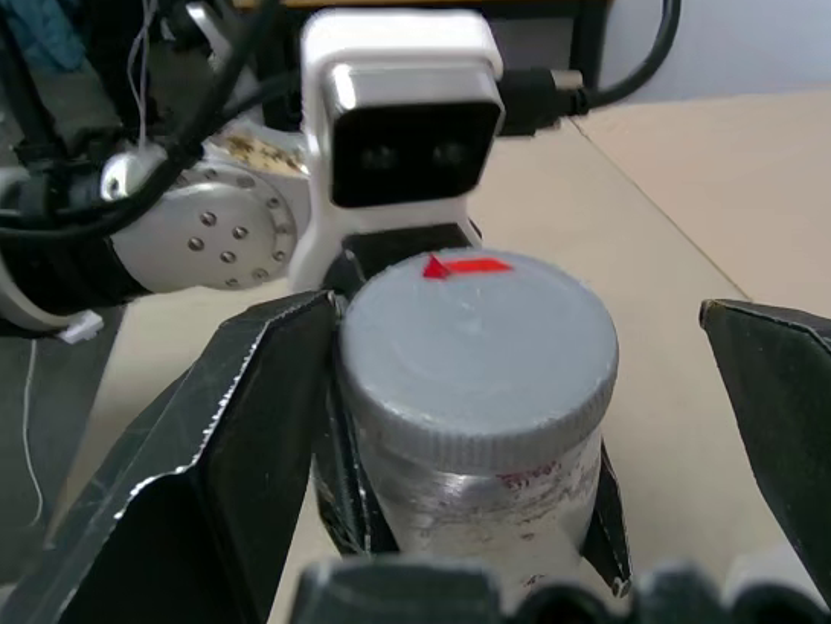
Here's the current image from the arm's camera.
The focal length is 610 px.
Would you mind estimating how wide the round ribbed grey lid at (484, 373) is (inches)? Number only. 1.7
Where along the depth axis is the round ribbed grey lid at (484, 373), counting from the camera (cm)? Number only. 9.1
